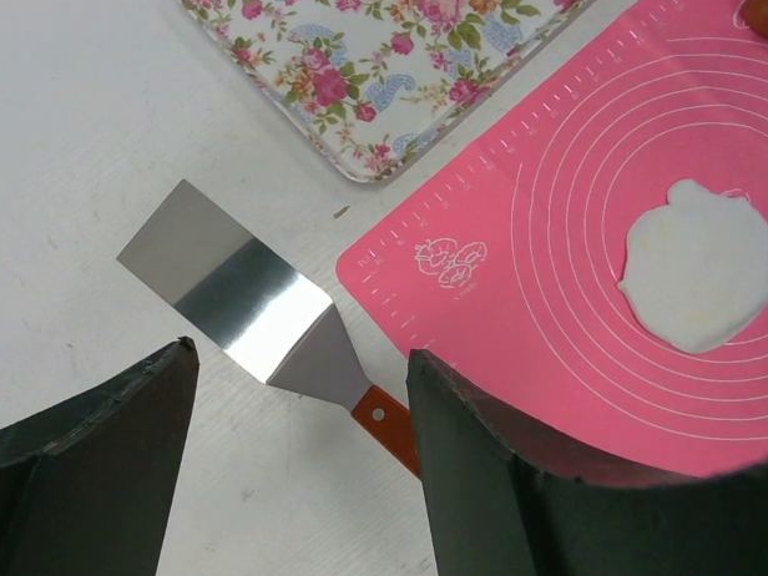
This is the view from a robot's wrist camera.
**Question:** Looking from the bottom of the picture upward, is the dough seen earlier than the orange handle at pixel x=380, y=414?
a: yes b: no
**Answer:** b

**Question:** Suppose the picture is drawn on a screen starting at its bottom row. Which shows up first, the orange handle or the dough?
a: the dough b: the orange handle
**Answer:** b

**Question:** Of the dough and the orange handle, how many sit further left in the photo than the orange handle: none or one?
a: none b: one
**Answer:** a

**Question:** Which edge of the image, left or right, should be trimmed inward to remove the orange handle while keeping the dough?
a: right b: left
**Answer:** b

